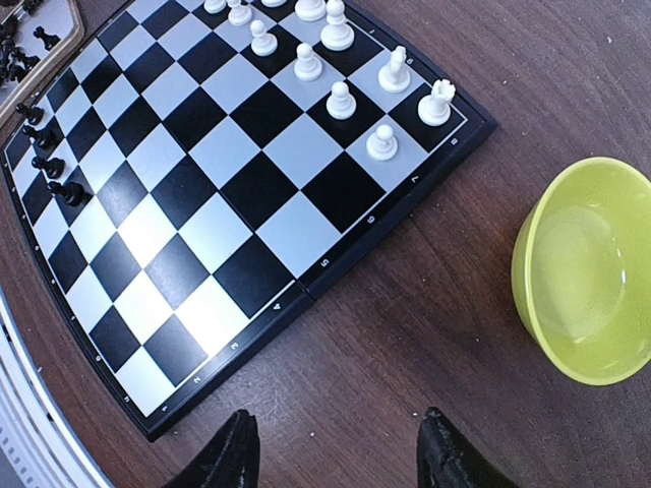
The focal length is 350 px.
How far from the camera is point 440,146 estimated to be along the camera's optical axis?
17.4cm

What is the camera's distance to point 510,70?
19.3 centimetres

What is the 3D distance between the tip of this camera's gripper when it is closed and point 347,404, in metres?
0.096

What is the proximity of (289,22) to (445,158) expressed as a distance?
128 mm

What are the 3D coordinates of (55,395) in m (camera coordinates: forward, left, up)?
(0.192, 0.217, -0.121)

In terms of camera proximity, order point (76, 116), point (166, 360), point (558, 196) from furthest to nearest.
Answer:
point (76, 116) → point (166, 360) → point (558, 196)

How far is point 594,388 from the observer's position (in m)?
0.169

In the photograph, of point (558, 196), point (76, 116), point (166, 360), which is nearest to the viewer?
point (558, 196)

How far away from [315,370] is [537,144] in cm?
19.3

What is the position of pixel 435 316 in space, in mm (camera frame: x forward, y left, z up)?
(182, -58, -41)

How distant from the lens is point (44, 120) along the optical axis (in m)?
0.196

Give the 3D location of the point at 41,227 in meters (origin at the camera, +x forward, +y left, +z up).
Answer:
(0.187, 0.207, 0.011)

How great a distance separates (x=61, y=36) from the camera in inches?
8.79

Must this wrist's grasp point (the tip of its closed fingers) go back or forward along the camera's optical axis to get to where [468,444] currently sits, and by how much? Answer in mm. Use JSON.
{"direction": "back", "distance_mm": 25}

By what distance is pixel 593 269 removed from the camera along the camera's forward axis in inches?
6.69

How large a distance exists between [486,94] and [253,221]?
0.163m

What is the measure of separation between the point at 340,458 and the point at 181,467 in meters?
0.108

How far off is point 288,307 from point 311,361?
0.037 m

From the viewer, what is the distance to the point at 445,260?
185mm

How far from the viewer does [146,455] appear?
18.4 centimetres

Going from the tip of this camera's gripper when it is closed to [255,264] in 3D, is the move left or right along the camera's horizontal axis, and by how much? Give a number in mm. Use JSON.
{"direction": "left", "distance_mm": 40}

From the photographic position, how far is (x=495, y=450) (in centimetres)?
17.1

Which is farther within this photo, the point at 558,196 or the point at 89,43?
the point at 89,43

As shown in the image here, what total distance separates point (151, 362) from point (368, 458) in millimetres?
139

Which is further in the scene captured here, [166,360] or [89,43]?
[89,43]

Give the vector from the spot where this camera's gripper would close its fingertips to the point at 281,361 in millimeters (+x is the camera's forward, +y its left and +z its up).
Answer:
(93, 29, -13)
